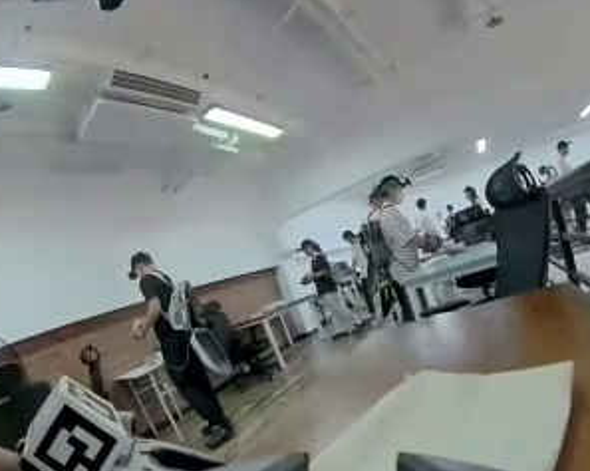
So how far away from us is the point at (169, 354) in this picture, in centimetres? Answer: About 225.6 cm
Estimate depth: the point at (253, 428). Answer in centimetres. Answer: About 214.9 cm
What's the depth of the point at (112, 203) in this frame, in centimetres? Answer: About 343.6 cm
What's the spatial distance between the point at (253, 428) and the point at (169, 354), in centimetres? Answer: About 91.2 cm
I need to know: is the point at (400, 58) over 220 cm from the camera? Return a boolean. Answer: True
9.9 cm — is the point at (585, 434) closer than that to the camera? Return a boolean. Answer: False
